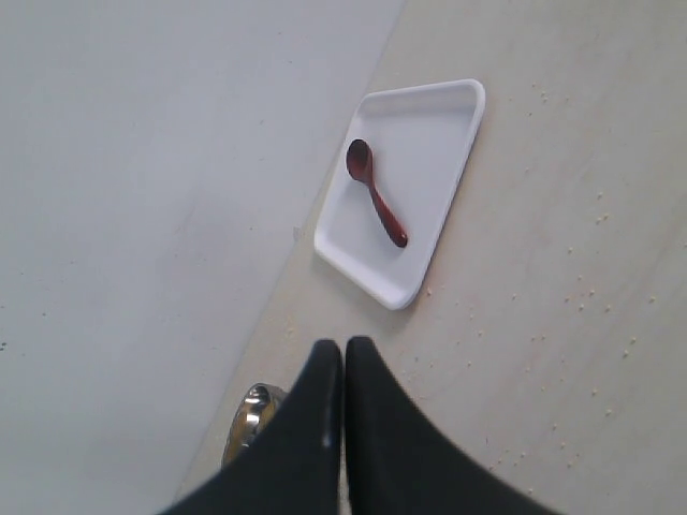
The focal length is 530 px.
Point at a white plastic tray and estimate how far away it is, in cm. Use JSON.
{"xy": [419, 129], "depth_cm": 50.6}
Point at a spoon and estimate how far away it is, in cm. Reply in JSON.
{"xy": [359, 156], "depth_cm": 59.2}
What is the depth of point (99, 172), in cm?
62.6
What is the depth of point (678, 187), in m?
0.255
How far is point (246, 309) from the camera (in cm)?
76.9
